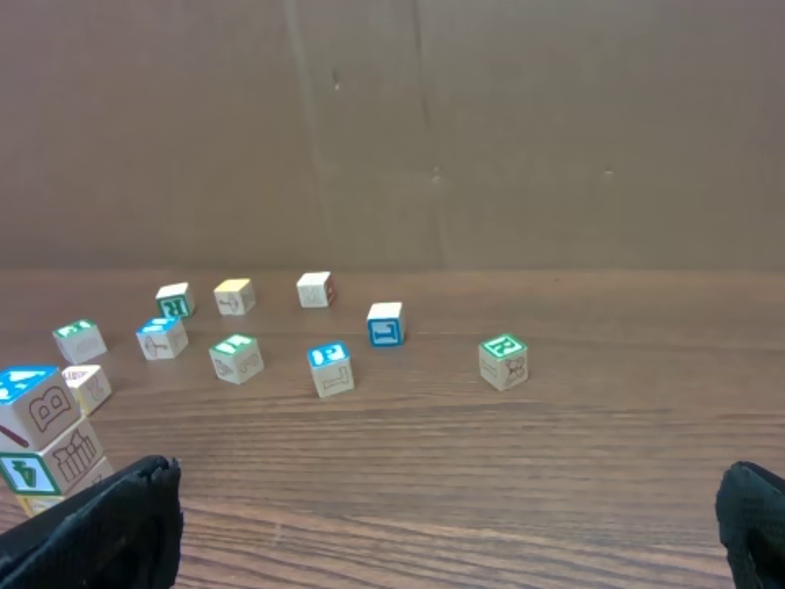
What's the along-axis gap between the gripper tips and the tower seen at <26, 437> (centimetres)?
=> 14.0 cm
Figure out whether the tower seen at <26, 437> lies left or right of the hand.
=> left
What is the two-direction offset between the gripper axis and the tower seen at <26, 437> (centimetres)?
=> left 22.5 cm, down 10.8 cm
